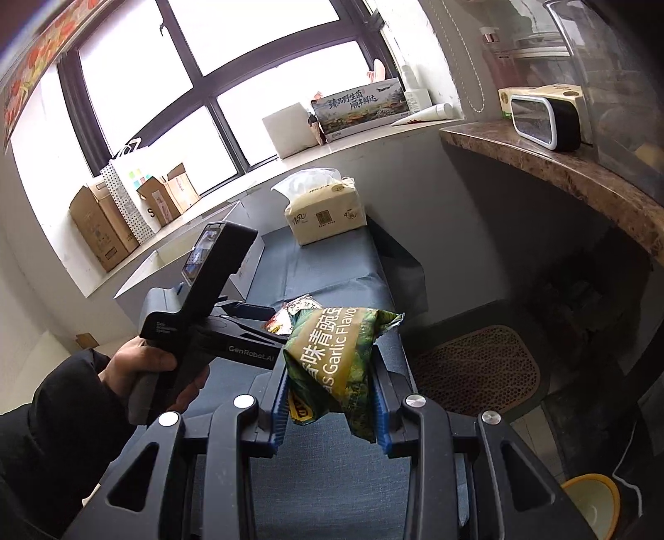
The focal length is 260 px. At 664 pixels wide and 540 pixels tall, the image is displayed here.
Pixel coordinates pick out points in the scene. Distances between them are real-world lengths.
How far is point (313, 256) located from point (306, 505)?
0.365 metres

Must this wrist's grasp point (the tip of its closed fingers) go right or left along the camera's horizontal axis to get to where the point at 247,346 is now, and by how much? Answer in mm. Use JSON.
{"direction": "left", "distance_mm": 62}

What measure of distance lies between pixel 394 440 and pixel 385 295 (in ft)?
0.827

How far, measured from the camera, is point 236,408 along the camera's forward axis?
2.80 inches

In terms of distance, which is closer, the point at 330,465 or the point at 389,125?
the point at 330,465

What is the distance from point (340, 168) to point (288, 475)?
54.9cm

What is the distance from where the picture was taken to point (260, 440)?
0.209 ft

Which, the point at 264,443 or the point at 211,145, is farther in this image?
the point at 211,145

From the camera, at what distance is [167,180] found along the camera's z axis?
3.240 feet

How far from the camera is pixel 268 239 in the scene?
1.909 feet

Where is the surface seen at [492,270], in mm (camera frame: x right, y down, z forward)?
(519, -55, 680)

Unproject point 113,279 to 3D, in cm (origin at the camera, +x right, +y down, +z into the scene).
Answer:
(-77.1, -3.0, 67.7)

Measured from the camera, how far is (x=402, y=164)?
51.1 centimetres

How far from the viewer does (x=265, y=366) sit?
194 mm

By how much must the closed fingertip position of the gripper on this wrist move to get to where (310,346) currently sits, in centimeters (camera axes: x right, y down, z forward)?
(-0.8, -1.3, -2.8)

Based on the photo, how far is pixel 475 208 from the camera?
566 millimetres

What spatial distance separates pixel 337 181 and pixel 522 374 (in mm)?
791

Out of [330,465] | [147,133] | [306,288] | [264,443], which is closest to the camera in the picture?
[264,443]

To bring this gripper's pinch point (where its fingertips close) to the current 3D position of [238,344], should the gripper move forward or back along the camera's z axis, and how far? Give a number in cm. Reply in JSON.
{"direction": "forward", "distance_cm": 5.1}

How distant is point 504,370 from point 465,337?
19.8 cm

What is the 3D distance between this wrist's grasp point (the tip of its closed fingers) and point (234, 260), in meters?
0.107

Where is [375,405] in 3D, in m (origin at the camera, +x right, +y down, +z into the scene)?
(0.017, 0.041, 0.082)

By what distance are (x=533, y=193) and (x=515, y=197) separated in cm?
7.7

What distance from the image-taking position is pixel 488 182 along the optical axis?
1.703 ft

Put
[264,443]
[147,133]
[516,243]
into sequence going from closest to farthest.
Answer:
[264,443] → [516,243] → [147,133]

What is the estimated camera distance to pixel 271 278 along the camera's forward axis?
433 mm

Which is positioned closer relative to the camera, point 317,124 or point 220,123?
point 317,124
